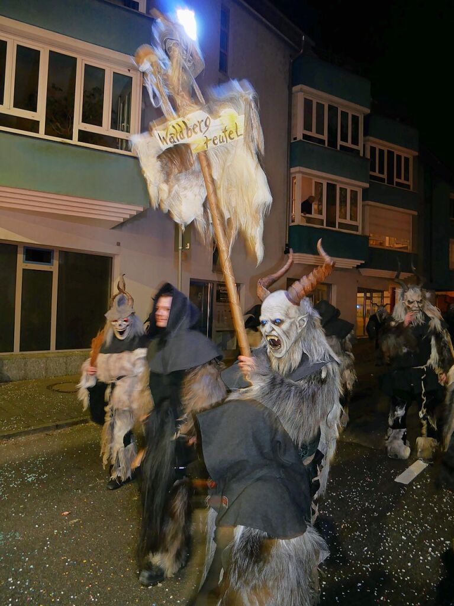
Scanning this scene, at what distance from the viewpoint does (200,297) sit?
14422 millimetres

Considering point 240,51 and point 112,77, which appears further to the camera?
point 240,51

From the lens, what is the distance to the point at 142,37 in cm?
1056

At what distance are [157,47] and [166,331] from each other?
2124 millimetres

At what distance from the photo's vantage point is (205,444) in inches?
86.6

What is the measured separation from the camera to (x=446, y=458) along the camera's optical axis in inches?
117

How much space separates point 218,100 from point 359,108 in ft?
59.1

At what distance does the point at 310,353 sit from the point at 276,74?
16886mm

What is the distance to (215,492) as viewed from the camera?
7.52 feet

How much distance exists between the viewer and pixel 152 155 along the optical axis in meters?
3.43

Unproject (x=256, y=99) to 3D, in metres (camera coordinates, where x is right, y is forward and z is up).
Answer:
(0.20, 2.98, 1.39)

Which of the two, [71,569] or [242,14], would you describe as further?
[242,14]

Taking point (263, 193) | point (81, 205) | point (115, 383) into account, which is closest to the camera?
point (263, 193)

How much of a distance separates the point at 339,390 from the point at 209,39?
14.5 meters

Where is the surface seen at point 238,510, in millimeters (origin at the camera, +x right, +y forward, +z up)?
(52, 2020, -957)

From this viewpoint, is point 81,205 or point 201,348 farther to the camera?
point 81,205

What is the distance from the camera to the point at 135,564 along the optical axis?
327 centimetres

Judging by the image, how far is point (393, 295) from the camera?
20688 millimetres

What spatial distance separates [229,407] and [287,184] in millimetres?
16048

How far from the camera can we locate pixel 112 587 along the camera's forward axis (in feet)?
9.87

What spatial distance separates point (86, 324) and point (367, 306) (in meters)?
13.7

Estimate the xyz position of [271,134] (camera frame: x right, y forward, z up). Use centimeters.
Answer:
(167, 1652, 637)

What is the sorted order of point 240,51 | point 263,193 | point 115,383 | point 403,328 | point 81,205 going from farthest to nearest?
point 240,51 > point 81,205 > point 403,328 > point 115,383 > point 263,193
